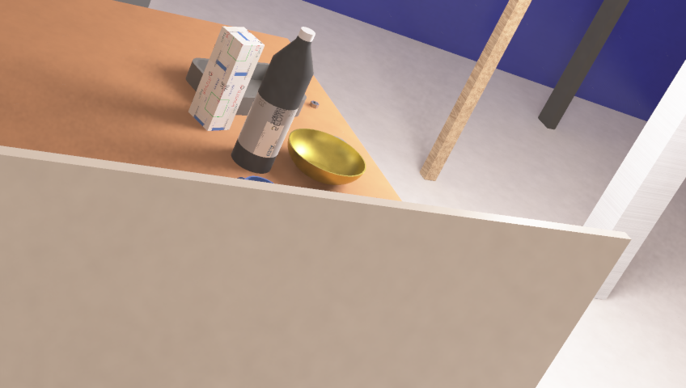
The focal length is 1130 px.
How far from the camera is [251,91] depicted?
2620 millimetres

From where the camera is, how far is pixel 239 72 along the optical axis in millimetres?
2324

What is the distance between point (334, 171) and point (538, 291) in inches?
26.72

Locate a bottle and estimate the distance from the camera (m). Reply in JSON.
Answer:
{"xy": [275, 105], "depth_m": 2.233}

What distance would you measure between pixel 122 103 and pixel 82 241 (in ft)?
2.923

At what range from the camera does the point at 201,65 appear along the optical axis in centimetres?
255.8

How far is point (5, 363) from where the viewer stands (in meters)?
1.546

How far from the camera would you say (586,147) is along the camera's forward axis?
527.0 centimetres

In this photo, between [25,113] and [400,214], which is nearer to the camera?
[400,214]

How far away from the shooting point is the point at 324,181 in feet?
7.710

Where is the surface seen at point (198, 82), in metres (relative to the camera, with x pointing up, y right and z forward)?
(0.247, -0.319, 2.501)

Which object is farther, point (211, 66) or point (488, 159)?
point (488, 159)

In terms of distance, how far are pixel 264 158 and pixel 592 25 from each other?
314.9cm

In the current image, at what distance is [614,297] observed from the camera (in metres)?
4.066

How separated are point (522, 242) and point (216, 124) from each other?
82.3cm

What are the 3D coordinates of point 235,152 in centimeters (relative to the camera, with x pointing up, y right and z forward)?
(8.5, -21.8, 230.8)

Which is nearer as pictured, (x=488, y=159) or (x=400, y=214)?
(x=400, y=214)

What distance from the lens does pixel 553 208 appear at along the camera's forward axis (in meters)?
4.518
